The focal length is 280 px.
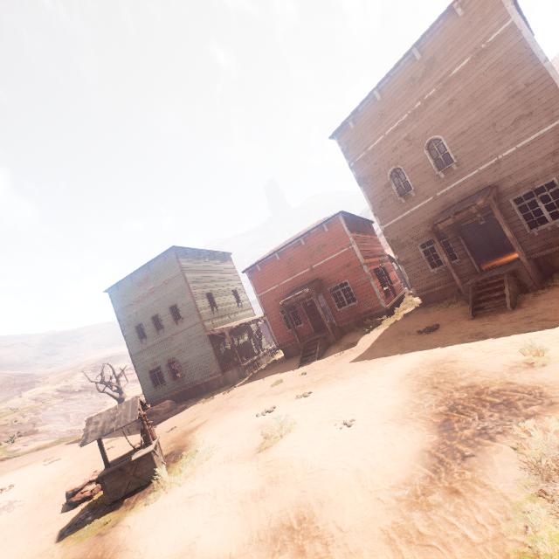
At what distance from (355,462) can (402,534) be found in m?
1.60

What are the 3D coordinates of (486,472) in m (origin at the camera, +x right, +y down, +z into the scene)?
(2.48, 2.32, 3.35)

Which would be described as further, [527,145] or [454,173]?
[454,173]

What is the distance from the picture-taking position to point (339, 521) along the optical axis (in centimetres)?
361

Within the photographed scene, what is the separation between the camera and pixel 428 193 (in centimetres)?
1323

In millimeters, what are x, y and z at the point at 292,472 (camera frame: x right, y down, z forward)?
(236, 3583, 5199)

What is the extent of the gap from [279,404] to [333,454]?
4.80 m

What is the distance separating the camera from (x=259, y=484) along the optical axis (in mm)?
5301

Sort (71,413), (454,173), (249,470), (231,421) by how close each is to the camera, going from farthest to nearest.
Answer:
(71,413) → (454,173) → (231,421) → (249,470)

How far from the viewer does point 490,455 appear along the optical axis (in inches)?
141

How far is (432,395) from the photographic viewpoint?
5.79 m

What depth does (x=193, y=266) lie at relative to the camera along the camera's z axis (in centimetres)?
2262

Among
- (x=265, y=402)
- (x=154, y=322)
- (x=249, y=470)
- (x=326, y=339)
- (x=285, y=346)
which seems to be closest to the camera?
(x=249, y=470)

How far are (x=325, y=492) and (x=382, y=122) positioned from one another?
1547 cm

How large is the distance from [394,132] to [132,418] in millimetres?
16027

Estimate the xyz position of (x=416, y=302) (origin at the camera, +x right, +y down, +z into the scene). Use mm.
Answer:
(8215, 1391, 16797)

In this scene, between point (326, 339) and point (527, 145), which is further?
point (326, 339)

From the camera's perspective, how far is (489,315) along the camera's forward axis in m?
9.38

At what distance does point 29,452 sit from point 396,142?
31.7 metres

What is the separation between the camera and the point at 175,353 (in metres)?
21.6

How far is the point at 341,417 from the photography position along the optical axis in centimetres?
664

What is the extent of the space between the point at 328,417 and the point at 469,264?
33.5 ft

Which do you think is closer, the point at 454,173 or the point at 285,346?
the point at 454,173
